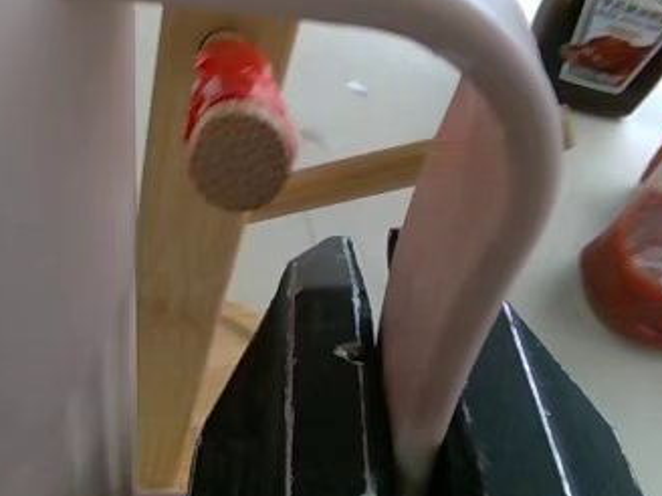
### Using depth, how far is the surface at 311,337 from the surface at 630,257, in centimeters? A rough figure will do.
Approximately 26 centimeters.

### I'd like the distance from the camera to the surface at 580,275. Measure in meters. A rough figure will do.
Approximately 0.34 meters.

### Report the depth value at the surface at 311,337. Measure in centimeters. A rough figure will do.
Approximately 7 centimeters.

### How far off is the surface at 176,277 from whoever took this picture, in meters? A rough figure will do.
Approximately 0.16 meters.

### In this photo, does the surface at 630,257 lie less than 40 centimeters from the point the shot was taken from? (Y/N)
Y.

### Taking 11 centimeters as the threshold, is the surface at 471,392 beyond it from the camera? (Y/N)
N.

